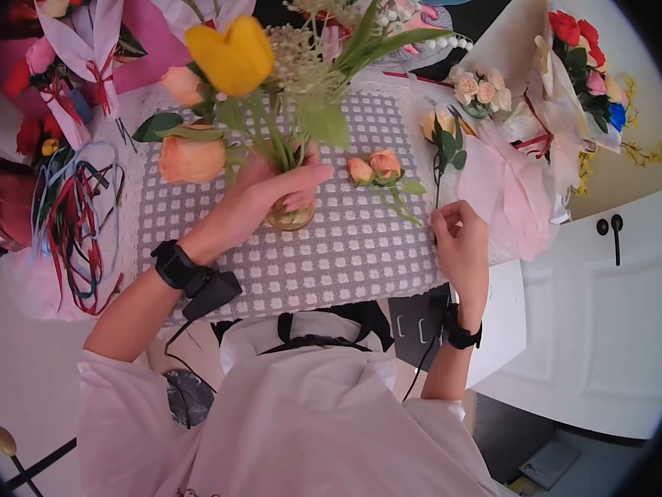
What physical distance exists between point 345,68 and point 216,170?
0.112 metres

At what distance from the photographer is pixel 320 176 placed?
0.208 meters

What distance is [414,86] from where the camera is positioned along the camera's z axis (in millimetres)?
408

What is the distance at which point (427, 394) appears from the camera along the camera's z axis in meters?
0.382

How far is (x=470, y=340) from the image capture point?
0.300 meters

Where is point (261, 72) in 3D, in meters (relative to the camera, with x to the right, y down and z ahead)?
(-0.033, -0.087, 0.100)

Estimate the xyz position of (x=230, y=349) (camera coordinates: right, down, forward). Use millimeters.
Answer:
(-221, 227, 505)

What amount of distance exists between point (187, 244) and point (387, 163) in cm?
25.6

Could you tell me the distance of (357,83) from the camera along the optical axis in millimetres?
379

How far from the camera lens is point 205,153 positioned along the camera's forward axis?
0.136m

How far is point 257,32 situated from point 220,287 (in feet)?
0.731

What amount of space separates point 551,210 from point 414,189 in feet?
1.486

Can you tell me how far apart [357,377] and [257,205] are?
1.284 ft

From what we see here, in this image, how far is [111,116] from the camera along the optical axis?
0.214 metres

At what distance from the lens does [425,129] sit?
0.373 metres

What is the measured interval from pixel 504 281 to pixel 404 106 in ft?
2.475

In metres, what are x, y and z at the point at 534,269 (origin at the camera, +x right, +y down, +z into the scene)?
(0.789, 0.081, 0.743)

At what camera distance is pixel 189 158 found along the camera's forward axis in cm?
13.0
